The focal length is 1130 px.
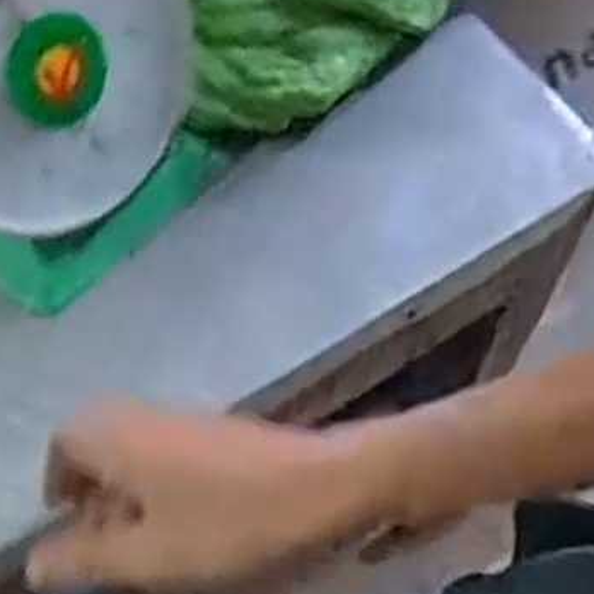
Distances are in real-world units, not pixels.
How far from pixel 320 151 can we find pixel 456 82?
0.351ft

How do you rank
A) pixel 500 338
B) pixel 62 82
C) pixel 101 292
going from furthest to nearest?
pixel 500 338 > pixel 101 292 > pixel 62 82

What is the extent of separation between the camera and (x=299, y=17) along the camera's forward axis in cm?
74.7

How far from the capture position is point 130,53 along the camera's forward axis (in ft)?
2.27

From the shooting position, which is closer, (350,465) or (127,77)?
(350,465)

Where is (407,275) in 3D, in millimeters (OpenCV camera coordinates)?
(75, -15, 784)

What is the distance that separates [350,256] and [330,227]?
2.4 centimetres

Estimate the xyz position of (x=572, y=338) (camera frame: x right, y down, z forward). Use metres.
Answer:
(0.266, 0.039, 1.124)

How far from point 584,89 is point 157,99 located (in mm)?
448

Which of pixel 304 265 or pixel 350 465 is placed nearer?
pixel 350 465

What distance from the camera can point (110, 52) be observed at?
685 mm

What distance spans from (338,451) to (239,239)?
1.023 ft

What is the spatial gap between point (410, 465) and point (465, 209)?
14.53 inches

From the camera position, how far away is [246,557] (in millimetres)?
470

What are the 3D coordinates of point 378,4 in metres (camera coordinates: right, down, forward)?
(0.055, -0.199, 0.759)

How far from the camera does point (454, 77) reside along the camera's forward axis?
0.79 metres

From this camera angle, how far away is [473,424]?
0.45 meters

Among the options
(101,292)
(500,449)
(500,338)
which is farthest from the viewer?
(500,338)

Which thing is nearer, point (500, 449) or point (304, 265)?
point (500, 449)

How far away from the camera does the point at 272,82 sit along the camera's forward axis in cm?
74.9

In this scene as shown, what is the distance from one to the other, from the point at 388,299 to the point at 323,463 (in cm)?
32.1

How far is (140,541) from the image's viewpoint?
47.9 cm

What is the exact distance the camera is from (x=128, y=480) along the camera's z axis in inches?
19.15
